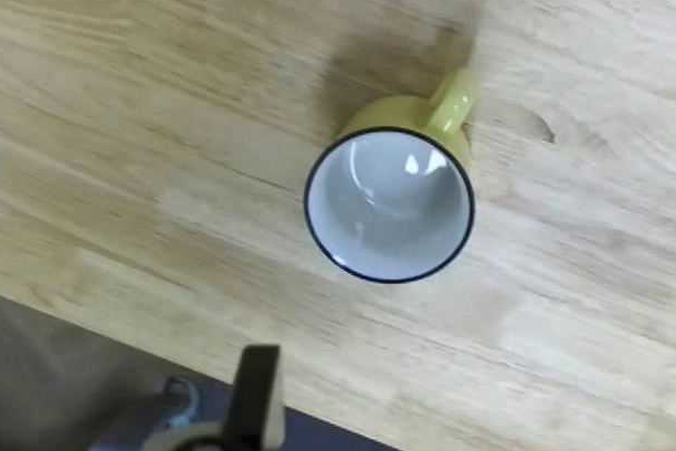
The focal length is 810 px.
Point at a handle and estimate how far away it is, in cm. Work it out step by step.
Pixel: (453, 100)
Opposite edges: (433, 130), (470, 75)
Apparent size = √((470 − 433)² + (130 − 75)²) = 66 px
Physical size ≈ 3.6 cm
Distance from the camera = focal length × physical size ÷ apparent size = 810 × 3.6 ÷ 66 = 44.2 cm
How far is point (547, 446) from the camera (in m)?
0.62
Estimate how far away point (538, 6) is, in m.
0.47
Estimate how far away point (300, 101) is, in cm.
52.2
